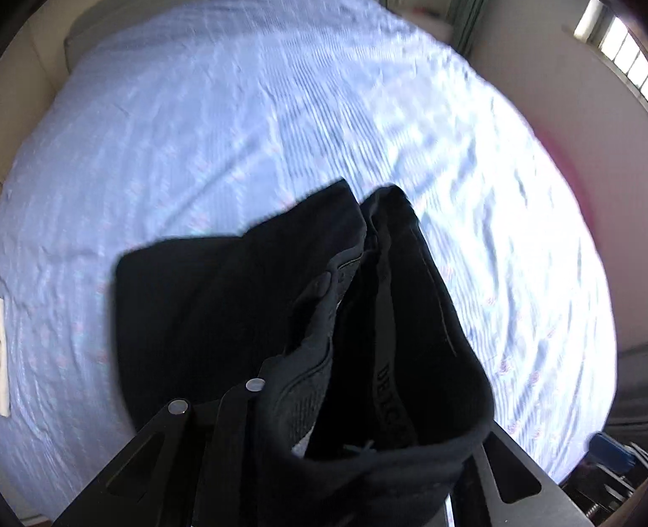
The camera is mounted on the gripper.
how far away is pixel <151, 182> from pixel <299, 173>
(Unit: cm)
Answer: 20.1
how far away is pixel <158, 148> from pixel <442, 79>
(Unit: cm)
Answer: 57.3
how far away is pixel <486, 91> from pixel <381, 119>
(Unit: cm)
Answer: 39.7
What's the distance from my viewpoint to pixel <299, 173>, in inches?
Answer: 11.5
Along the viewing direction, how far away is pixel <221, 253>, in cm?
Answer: 24.3
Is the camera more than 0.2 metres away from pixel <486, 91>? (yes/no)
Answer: Yes
